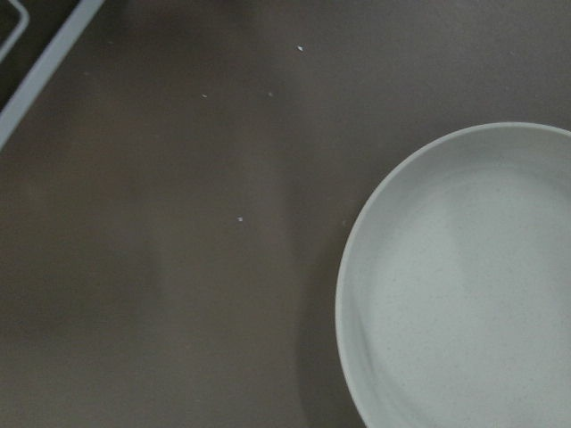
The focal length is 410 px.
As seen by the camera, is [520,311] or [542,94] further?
[542,94]

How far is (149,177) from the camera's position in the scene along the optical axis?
24.1 centimetres

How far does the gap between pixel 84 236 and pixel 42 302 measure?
0.042m

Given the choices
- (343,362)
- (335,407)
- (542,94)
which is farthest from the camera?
(542,94)

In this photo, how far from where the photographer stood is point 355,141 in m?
0.250

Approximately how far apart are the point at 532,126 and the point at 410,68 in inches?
3.06

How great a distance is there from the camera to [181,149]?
24.4 centimetres

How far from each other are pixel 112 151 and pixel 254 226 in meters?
0.094

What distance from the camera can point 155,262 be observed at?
0.771 feet

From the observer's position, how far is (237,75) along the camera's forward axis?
0.252m

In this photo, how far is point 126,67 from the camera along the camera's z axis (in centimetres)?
25.0

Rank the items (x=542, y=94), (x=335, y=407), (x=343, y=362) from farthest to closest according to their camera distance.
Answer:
1. (x=542, y=94)
2. (x=335, y=407)
3. (x=343, y=362)

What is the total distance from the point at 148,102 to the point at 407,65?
160 millimetres

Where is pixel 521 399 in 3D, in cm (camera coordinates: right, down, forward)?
(13.2, 10.3, 23.2)

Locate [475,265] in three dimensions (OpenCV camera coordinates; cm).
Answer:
(11.0, 2.8, 24.1)

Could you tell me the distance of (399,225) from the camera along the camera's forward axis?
239 millimetres

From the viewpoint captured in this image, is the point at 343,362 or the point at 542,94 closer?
the point at 343,362

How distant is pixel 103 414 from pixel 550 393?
0.814 feet

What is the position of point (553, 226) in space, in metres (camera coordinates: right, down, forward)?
(0.159, 0.006, 0.246)

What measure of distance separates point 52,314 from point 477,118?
27.4 centimetres

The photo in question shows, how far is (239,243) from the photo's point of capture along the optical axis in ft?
0.783

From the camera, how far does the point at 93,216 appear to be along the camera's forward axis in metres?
0.237
